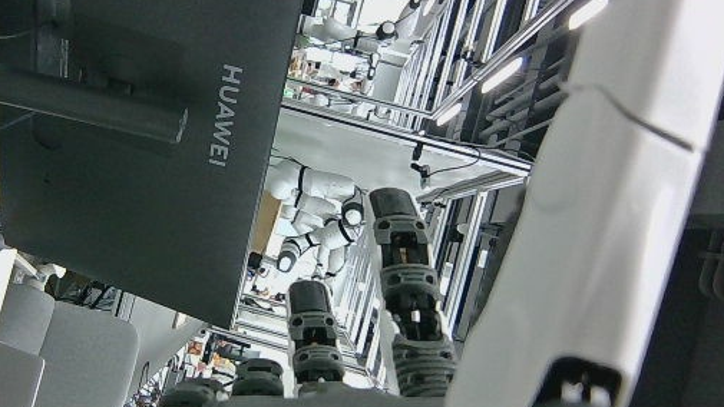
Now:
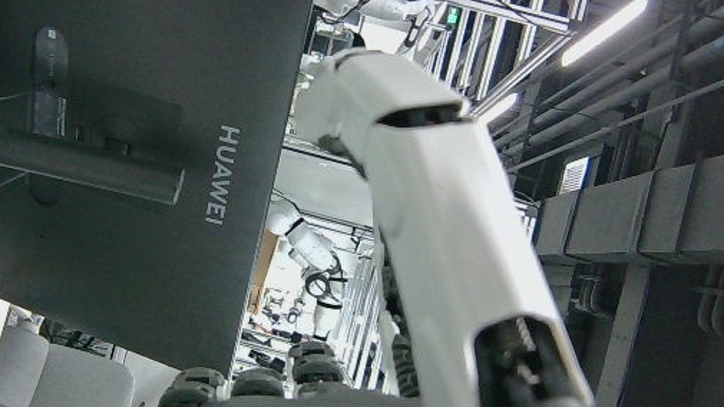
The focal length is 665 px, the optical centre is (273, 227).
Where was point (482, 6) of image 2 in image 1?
out of view
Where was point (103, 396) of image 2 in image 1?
[109, 350]
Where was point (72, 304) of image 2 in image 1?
[77, 249]
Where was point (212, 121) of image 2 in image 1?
[214, 61]
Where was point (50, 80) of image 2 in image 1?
[53, 21]
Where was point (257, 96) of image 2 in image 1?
[259, 35]
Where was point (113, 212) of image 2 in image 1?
[117, 155]
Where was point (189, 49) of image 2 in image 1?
out of view
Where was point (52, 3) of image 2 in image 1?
out of view
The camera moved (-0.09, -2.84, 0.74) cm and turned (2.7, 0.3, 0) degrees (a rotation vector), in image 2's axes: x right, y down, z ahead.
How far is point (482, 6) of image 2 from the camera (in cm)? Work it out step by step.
Same point in image 1: out of view, so can't triangulate
Estimated depth ≈ 222.0 cm
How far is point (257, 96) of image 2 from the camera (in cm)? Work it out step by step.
Same point in image 1: (259, 35)
Lens distortion: small
With the camera's turn undone = (259, 35) rotated by (-2.7, -0.3, 0) degrees = (256, 68)
Disparity in y = 68 − 96 = -28 px
Pixels from centre = 68 − 227 = -159 px
Depth = (focal length × move down − pixels from centre × move ahead) ÷ disparity = (665 × (-2.84) − (-159) × 0.74) ÷ (-28) = (-1888.6 − (-117.66)) ÷ (-28) = -1770.94 ÷ (-28) = 63.2 cm
